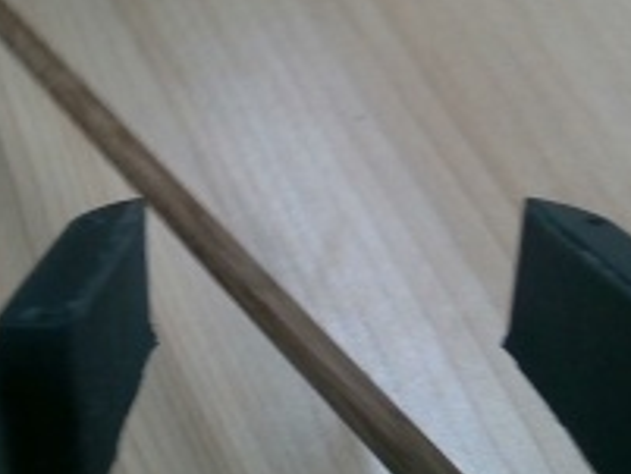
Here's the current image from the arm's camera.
The surface at (456, 10) sits deeper in the scene than the surface at (290, 243), by 3.8 centimeters.
The nearer to the camera, of the surface at (98, 365) and the surface at (58, 218), is the surface at (98, 365).
The camera is separated from the surface at (80, 20) by 20.3 centimeters.
The distance from the camera to the surface at (95, 444) is 7.5 centimeters.
The camera sees the surface at (95, 412) at a depth of 7.5 centimeters.
In the real scene, the surface at (95, 444) and the surface at (290, 243) are separated by 11.0 centimeters, point to point.
